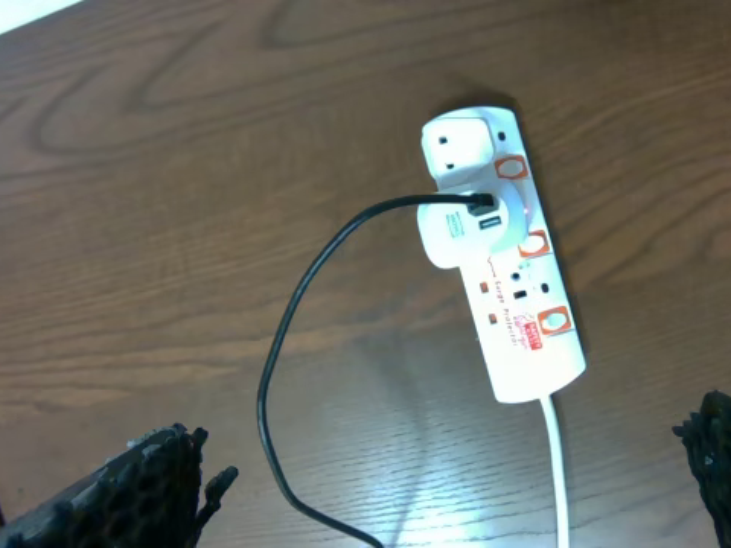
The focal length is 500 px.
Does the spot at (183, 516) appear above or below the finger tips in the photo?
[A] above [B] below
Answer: B
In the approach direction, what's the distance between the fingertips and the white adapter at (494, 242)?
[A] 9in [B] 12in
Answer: A
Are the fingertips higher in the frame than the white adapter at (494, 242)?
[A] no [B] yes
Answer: A
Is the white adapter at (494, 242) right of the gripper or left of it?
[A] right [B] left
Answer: A
